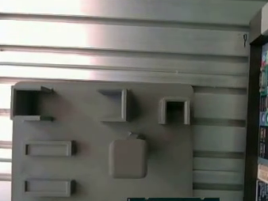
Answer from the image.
What's the distance from my viewpoint to the spot at pixel <205, 168>, in centimetres? -> Approx. 38.1 cm.
What's the distance from my viewpoint to the spot at pixel <136, 134>, in centimetres? -> Approx. 36.9 cm.
What's the distance from my viewpoint to the grey fixture at <85, 135>, in centimetres? -> Approx. 38.3 cm.
What's the distance from my viewpoint to the spot at pixel <78, 58>, in centimetres? -> Approx. 39.7 cm.
